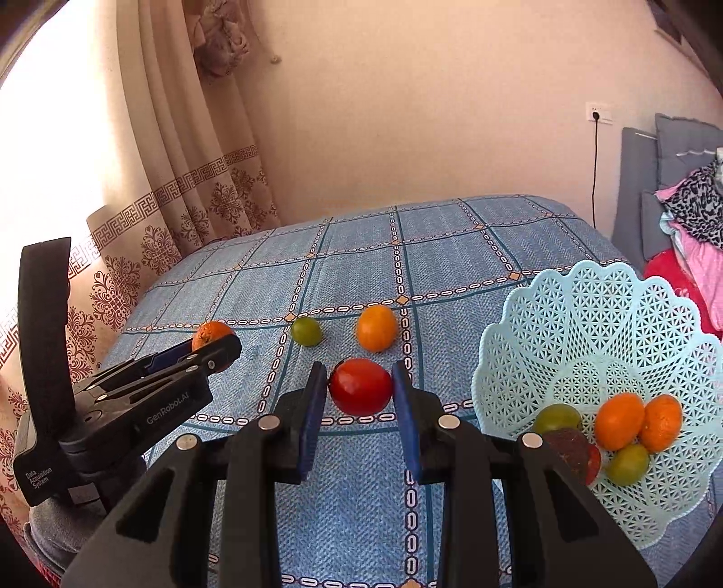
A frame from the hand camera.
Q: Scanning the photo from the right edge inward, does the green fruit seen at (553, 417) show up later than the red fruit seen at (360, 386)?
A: no
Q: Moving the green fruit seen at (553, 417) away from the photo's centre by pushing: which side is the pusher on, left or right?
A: left
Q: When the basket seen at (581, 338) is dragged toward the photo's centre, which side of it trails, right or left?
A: right
